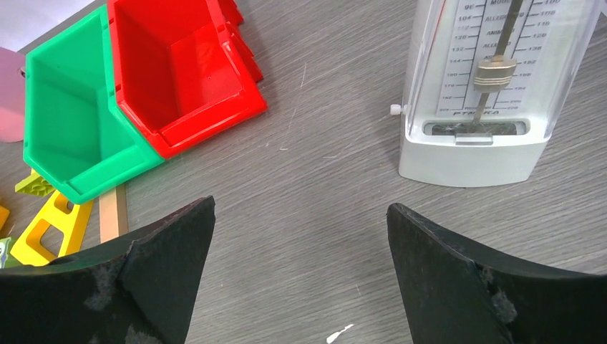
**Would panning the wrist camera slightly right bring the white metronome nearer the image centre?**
yes

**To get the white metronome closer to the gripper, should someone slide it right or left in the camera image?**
left

